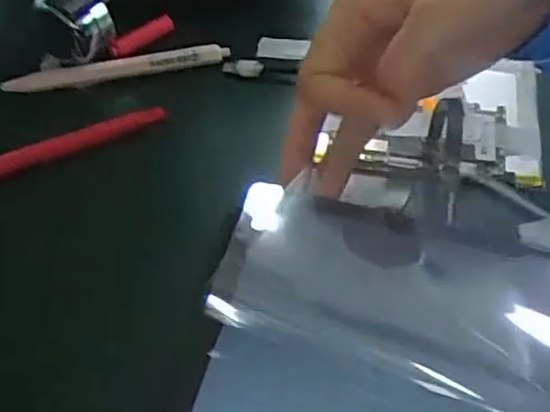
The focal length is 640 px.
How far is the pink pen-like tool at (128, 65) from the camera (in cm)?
39.8
